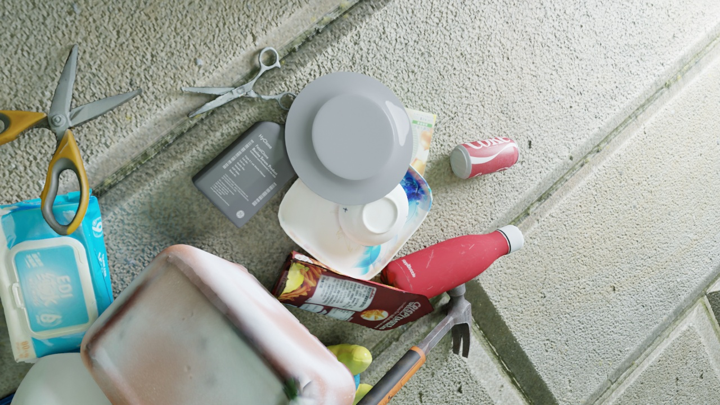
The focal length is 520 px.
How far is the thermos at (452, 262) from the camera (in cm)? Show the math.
Opposite edges: (384, 284), (519, 229)
Physical size parallel to the image plane ≈ 22.6 cm
Apparent size = sqrt((519 - 384)^2 + (284 - 229)^2) = 146 px
Distance = focal length * physical size / apparent size = 520 * 22.6 / 146 = 80.5 cm
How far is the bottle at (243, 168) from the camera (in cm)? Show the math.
Opposite edges: (208, 199), (283, 127)
Physical size parallel to the image plane ≈ 13.7 cm
Apparent size = sqrt((283 - 208)^2 + (199 - 127)^2) = 104 px
Distance = focal length * physical size / apparent size = 520 * 13.7 / 104 = 68.5 cm
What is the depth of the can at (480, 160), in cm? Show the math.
Opposite edges: (450, 164), (518, 148)
Physical size parallel to the image plane ≈ 10.8 cm
Apparent size = sqrt((518 - 450)^2 + (164 - 148)^2) = 70 px
Distance = focal length * physical size / apparent size = 520 * 10.8 / 70 = 80.2 cm
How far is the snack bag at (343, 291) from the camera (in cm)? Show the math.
Opposite edges: (285, 260), (431, 311)
Physical size parallel to the image plane ≈ 21.6 cm
Apparent size = sqrt((431 - 285)^2 + (311 - 260)^2) = 155 px
Distance = focal length * physical size / apparent size = 520 * 21.6 / 155 = 72.5 cm
